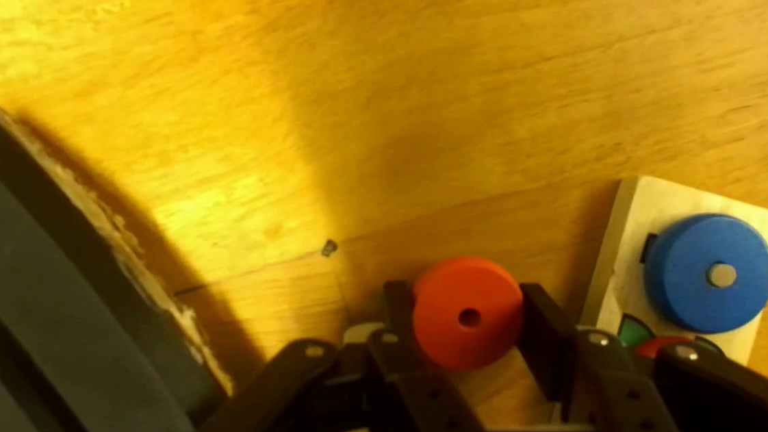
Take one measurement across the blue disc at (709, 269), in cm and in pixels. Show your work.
Physical size ≈ 3.6 cm
Edges: (709, 214), (709, 333)
Apparent size = 333 - 214 = 119 px
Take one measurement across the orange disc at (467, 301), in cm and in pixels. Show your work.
Physical size ≈ 3.6 cm
Edges: (467, 257), (467, 369)
Apparent size = 369 - 257 = 112 px
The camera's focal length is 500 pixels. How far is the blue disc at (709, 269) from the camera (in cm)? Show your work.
Distance from the camera = focal length × physical size / apparent size = 500 × 3.6 / 119 = 15.1 cm
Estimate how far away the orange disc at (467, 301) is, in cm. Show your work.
Distance from the camera = focal length × physical size / apparent size = 500 × 3.6 / 112 = 16.1 cm
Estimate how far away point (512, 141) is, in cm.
17.0
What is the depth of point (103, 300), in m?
0.127
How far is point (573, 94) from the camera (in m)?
0.170
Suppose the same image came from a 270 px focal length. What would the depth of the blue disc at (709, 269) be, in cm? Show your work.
Distance from the camera = focal length × physical size / apparent size = 270 × 3.6 / 119 = 8.2 cm
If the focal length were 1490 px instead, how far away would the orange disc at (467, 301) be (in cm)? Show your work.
Distance from the camera = focal length × physical size / apparent size = 1490 × 3.6 / 112 = 47.9 cm
